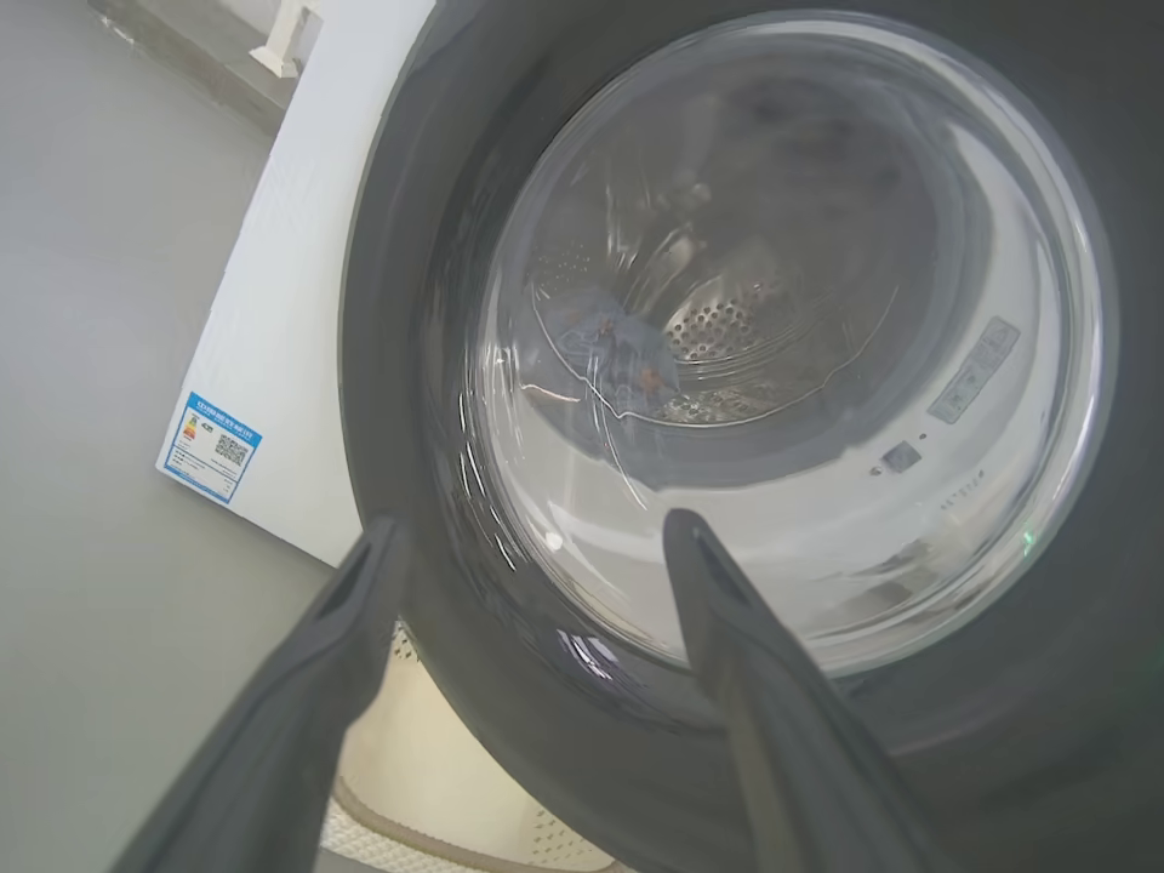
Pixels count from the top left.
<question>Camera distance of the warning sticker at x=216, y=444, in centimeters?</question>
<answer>about 51.5 cm</answer>
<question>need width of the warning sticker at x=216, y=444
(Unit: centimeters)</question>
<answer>about 6.8 cm</answer>
